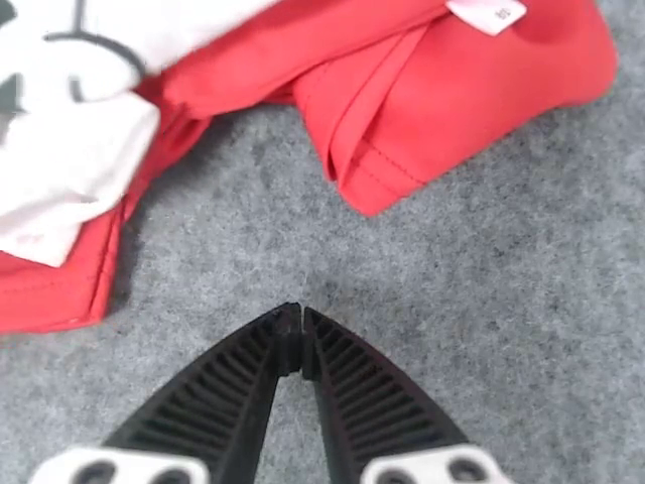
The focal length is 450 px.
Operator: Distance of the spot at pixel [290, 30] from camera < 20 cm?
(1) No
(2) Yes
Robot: 2
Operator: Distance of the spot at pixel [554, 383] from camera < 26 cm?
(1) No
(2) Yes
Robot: 2
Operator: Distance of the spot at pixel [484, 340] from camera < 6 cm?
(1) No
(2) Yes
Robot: 1
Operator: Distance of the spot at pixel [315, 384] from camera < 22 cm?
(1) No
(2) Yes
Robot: 2
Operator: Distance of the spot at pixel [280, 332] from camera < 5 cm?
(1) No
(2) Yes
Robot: 1
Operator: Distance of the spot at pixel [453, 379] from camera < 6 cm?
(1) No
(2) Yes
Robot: 1
